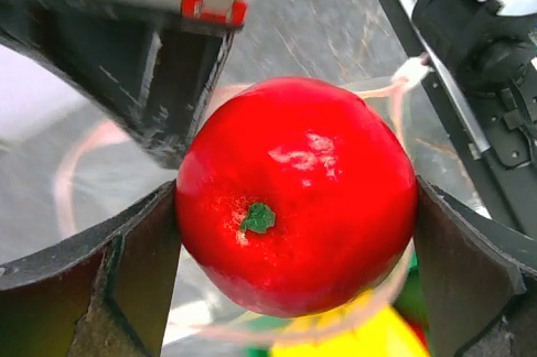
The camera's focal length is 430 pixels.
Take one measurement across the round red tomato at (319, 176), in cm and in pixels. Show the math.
Actual size ≈ 7.0 cm
Endpoints: (205, 271), (385, 123)
Size in pixels = √((385 - 205)² + (271 - 123)²) = 233 px
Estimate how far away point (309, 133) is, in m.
0.117
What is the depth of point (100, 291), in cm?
8.8
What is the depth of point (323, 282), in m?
0.116
